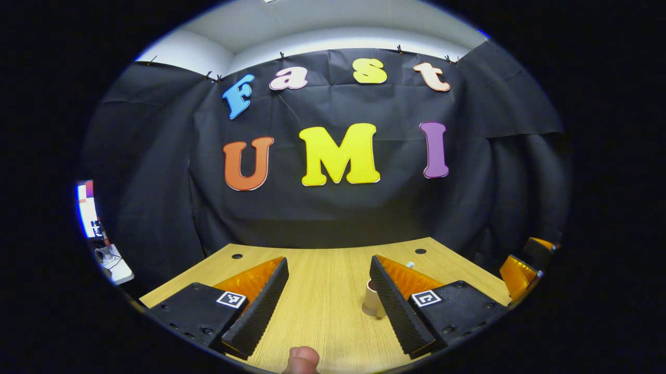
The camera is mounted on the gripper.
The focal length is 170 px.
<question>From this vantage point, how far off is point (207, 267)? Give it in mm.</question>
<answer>roughly 402 millimetres</answer>
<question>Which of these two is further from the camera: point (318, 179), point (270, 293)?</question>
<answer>point (318, 179)</answer>
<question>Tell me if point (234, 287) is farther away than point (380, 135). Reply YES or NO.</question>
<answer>NO</answer>
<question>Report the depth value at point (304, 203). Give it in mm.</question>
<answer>roughly 567 millimetres</answer>
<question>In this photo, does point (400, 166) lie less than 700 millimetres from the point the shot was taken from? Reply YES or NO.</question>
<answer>YES</answer>
